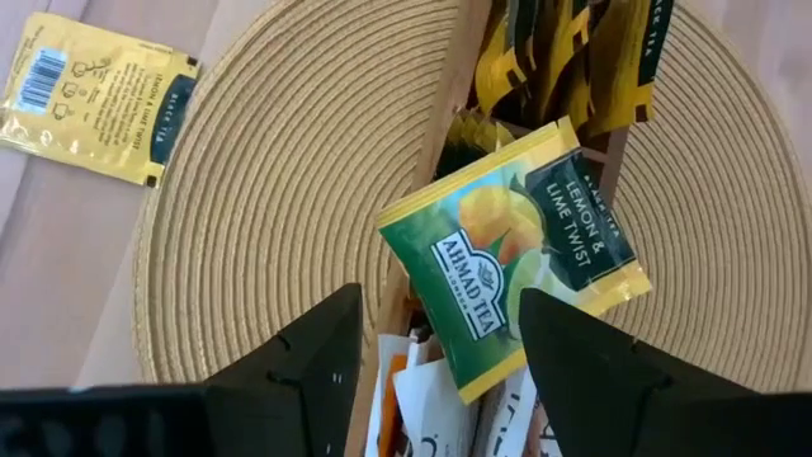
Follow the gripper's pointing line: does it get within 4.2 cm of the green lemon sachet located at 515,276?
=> yep
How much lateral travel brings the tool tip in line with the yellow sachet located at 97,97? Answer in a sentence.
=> The TCP must translate sideways to align with the yellow sachet located at 97,97, by 15 cm to the left.
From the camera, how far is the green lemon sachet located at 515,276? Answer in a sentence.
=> The camera is separated from the green lemon sachet located at 515,276 by 13 cm.
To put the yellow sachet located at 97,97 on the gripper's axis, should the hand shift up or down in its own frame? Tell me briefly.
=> The gripper should go up.
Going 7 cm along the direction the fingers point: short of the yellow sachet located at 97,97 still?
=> yep
